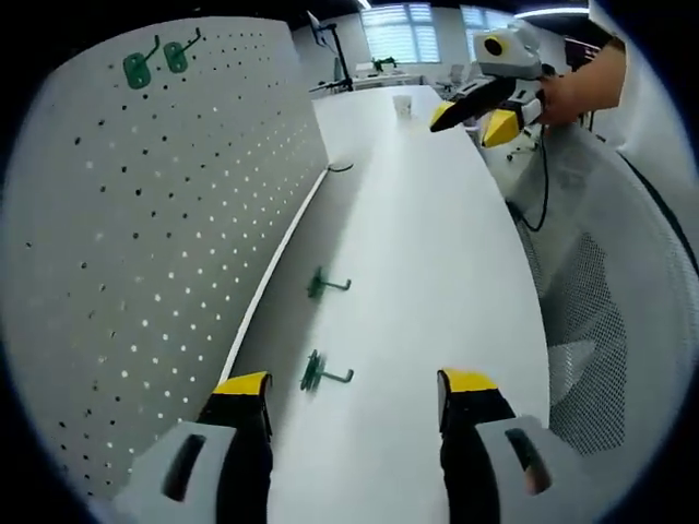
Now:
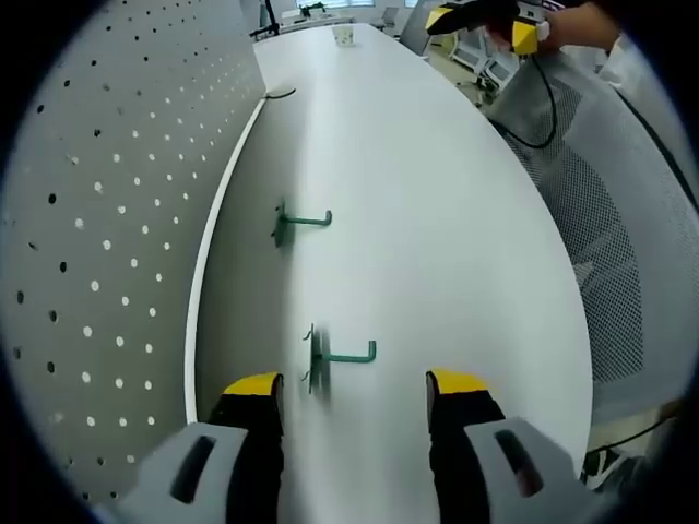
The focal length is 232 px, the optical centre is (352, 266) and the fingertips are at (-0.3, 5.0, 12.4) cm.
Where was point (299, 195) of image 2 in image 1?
[333, 265]
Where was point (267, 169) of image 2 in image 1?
[315, 241]
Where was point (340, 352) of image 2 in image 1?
[329, 371]
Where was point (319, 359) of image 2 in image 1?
[315, 374]
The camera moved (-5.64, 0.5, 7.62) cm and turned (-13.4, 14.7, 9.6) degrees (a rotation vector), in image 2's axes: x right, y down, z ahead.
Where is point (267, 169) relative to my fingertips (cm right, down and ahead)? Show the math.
Same point in image 1: (315, 241)
Lens distortion: too large to triangulate
Depth ~ 22.5 cm
Right of the camera ~ -9.4 cm
Down from the camera ~ -10.6 cm
Offset = (right, down, depth) - fingertips = (-9.4, -10.6, 22.5) - (-0.3, 5.0, 12.4) = (-9.1, -15.6, 10.1) cm
Between the fingers? no
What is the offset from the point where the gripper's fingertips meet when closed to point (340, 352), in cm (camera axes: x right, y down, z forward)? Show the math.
Same point in image 1: (329, 371)
Lens distortion: small
Without the rotation = (329, 371) rotated by (13.4, -14.7, -9.6) degrees = (284, 321)
Parallax in x = 284 - 340 = -56 px
Pixels from centre = 284 - 352 = -68 px
Depth = (focal length * move right - pixels from centre * move ahead) / parallax = (232 * (-5.64) - (-68) * 7.62) / (-56) = (-1308.48 - (-518.16)) / (-56) = -790.32 / (-56) = 14.1 cm
Right of the camera ~ -0.8 cm
Down from the camera ~ 5.5 cm
Offset = (right, down, depth) - fingertips = (-0.8, 5.5, 14.1) - (-0.3, 5.0, 12.4) = (-0.5, 0.5, 1.7) cm
Between the fingers? no
